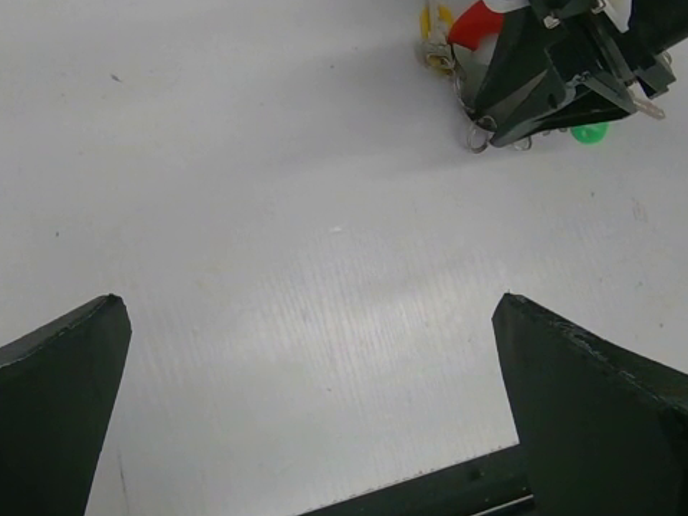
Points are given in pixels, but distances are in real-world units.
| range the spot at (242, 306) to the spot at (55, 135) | 15.0 cm |
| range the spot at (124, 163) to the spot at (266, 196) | 8.7 cm |
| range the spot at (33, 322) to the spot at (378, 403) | 20.1 cm |
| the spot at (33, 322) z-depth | 34.3 cm |
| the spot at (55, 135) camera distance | 35.9 cm |
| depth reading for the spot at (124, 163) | 36.4 cm |
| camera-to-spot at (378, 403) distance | 36.9 cm |
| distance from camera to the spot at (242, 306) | 36.4 cm |
